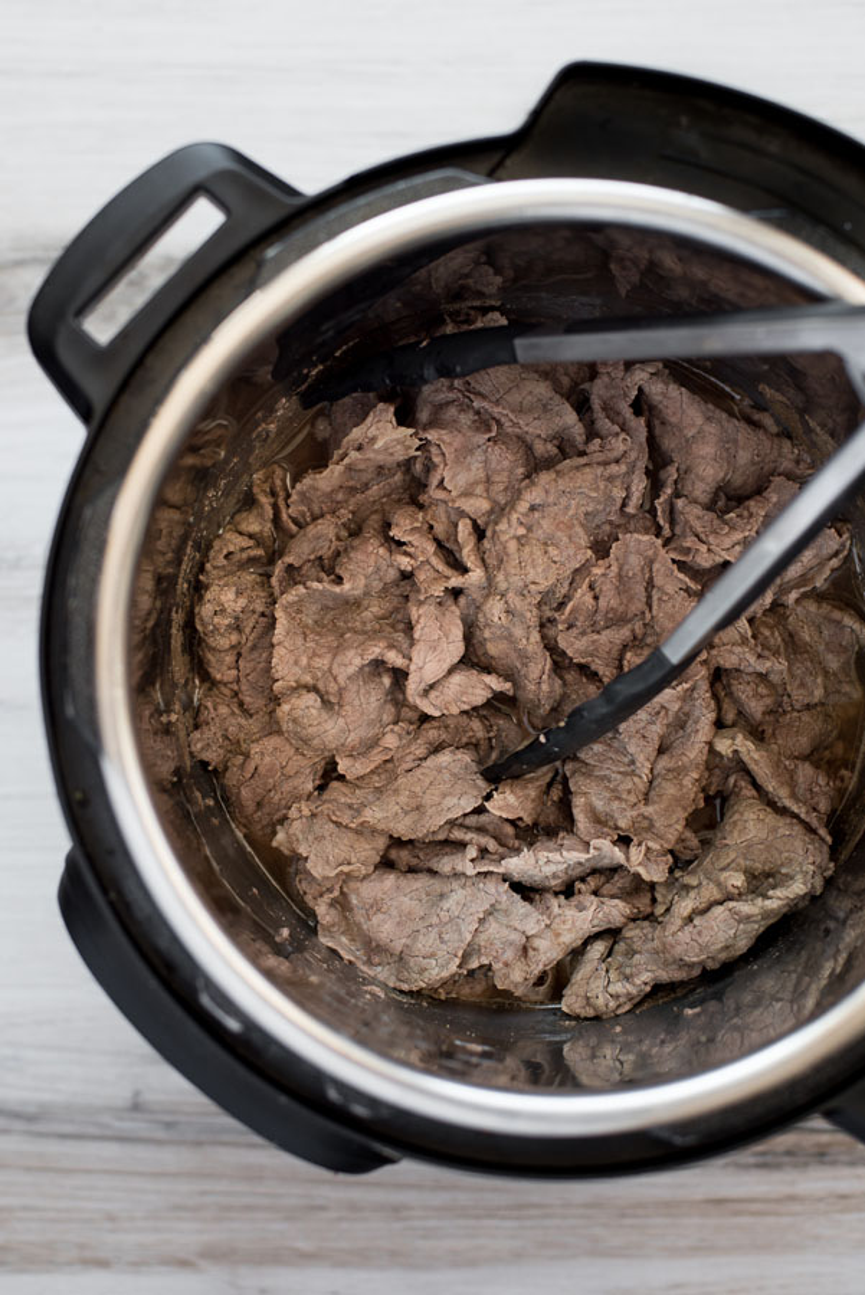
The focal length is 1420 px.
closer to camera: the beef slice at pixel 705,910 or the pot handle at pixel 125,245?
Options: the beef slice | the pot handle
the pot handle
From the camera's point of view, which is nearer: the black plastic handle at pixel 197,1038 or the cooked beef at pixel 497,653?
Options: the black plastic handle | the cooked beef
the black plastic handle
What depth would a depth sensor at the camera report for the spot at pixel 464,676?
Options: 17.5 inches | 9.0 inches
17.5 inches
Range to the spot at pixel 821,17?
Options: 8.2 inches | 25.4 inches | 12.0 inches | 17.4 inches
17.4 inches
